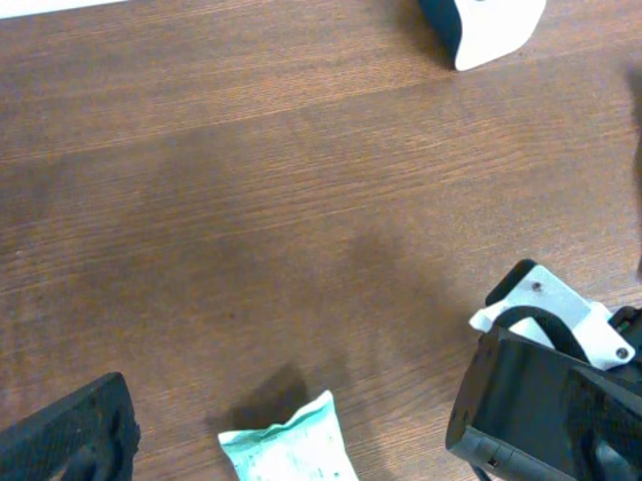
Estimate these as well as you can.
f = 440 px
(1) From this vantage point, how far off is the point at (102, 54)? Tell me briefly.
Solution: Close to 40.6 cm.
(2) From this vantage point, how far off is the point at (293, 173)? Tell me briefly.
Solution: Close to 37.9 cm.
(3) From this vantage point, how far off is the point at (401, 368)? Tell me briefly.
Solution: Close to 33.5 cm.
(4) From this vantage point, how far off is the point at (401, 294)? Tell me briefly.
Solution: Close to 35.1 cm.
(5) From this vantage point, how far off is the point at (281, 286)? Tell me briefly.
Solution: Close to 35.2 cm.
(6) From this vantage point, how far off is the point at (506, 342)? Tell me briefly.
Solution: Close to 15.6 cm.
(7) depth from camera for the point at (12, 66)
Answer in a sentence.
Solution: I'd say 40.0 cm.
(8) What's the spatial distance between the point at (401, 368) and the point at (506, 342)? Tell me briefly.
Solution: 19.0 cm or so.
